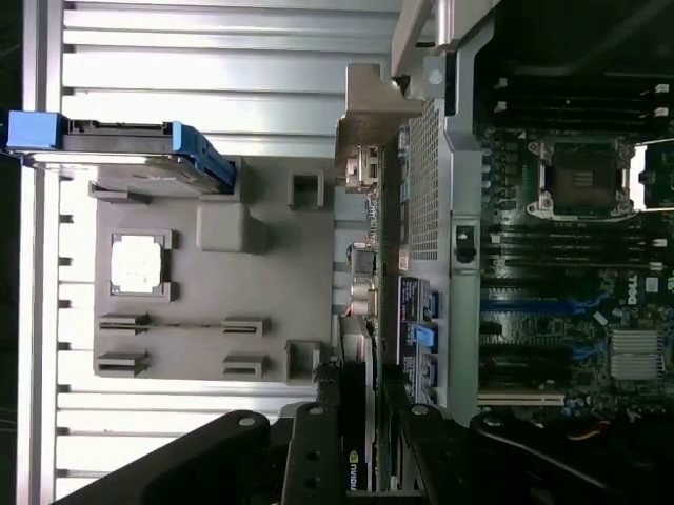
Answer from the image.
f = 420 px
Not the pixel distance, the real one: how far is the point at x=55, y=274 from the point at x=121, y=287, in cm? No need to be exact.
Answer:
Approximately 8 centimetres.
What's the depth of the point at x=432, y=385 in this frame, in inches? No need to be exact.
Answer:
The point at x=432, y=385 sits about 10 inches away.
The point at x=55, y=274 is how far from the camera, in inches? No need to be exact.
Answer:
Depth: 15 inches.
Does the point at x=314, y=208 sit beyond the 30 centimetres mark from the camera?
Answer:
yes
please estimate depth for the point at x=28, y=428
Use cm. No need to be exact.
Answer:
Approximately 39 centimetres.
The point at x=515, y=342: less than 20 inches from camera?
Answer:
yes
